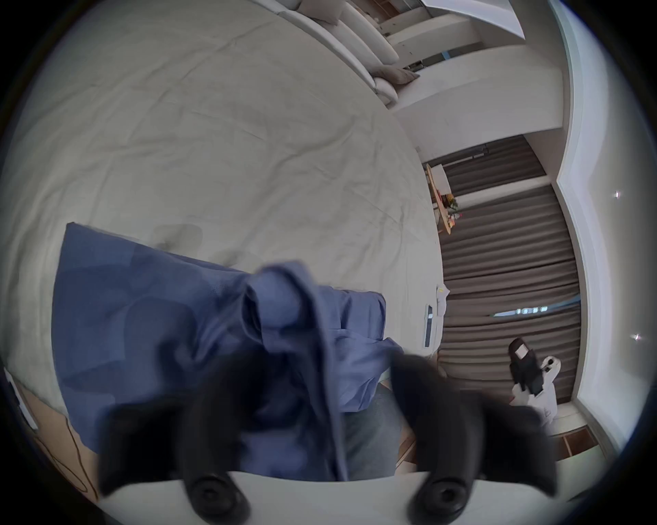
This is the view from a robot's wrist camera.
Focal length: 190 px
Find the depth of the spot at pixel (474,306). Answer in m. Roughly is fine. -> Looks like 2.3 metres.
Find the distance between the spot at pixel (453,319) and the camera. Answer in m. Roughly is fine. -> It's about 2.4 metres away.
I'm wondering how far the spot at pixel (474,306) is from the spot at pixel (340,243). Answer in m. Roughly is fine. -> Straight line: 2.9 metres.
